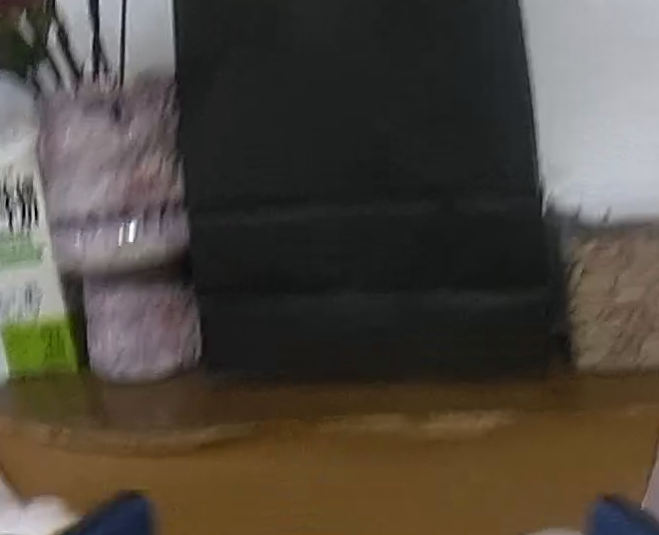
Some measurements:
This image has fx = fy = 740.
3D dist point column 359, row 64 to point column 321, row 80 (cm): 2.8
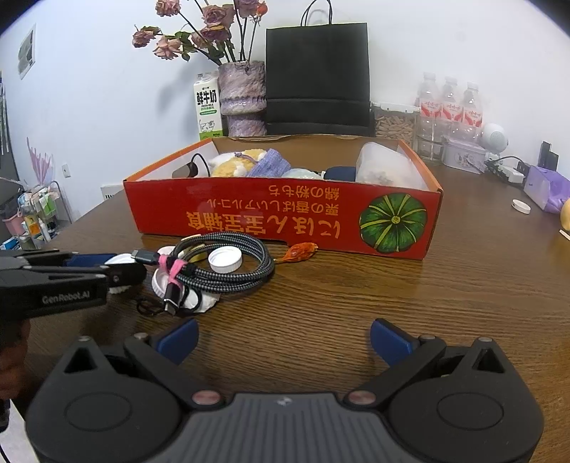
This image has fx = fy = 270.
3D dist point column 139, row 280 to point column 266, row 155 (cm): 22.9
